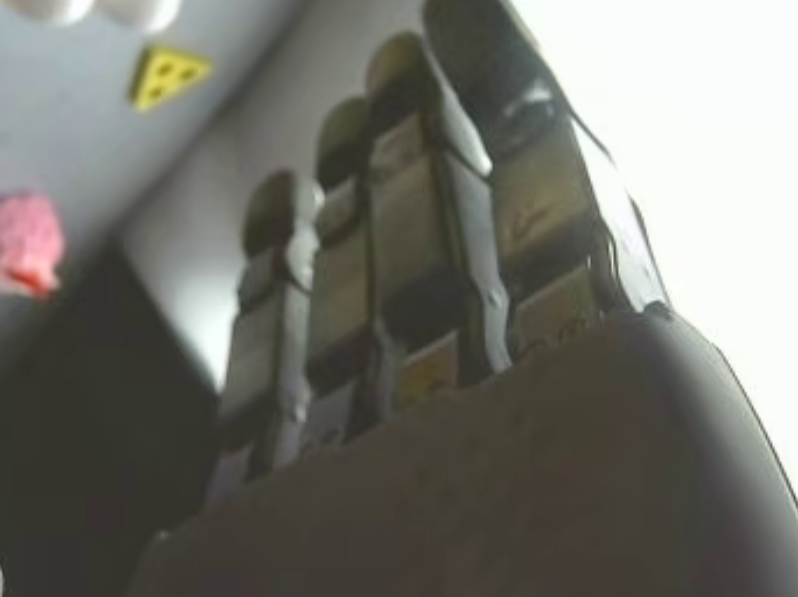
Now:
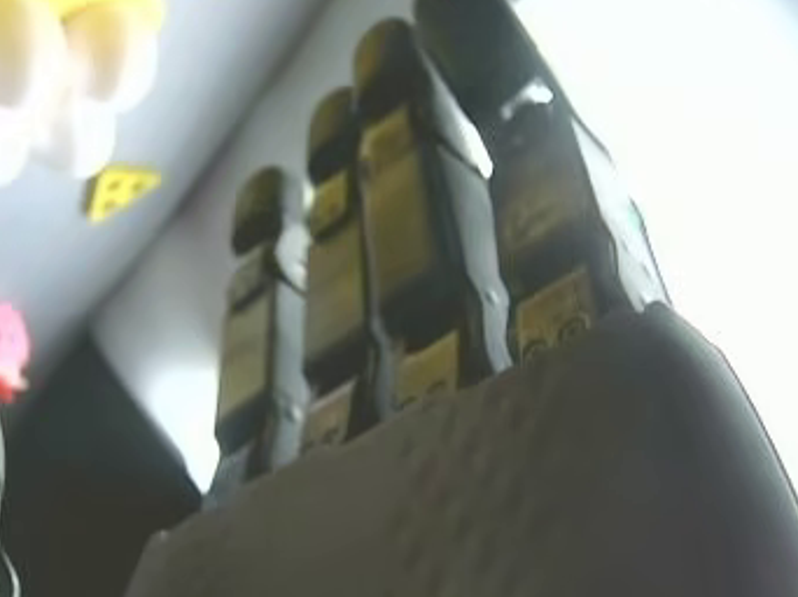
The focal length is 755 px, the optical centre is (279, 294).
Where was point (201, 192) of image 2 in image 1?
[249, 90]
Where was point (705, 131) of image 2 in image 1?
out of view
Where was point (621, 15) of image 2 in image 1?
out of view
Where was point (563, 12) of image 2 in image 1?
out of view
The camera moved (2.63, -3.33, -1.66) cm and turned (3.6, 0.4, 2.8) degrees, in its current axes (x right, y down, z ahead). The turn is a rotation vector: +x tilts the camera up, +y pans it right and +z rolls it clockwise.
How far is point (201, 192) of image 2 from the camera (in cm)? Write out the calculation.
In image 1: (249, 90)
Lens distortion: small
Corrected for the turn = (249, 90) rotated by (-3.6, -0.4, -2.8) degrees = (236, 142)
Shift in y = 142 - 192 = -50 px
Pixels from centre = 142 - 294 = -152 px
Depth = (focal length × move down - pixels from centre × move ahead) / shift = (755 × (-3.33) - (-152) × (-1.66)) / (-50) = (-2514.15 - 252.32) / (-50) = -2766.47 / (-50) = 55.3 cm
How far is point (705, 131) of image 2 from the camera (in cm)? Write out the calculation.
In image 1: out of view, so can't triangulate
Depth ≈ 33.9 cm
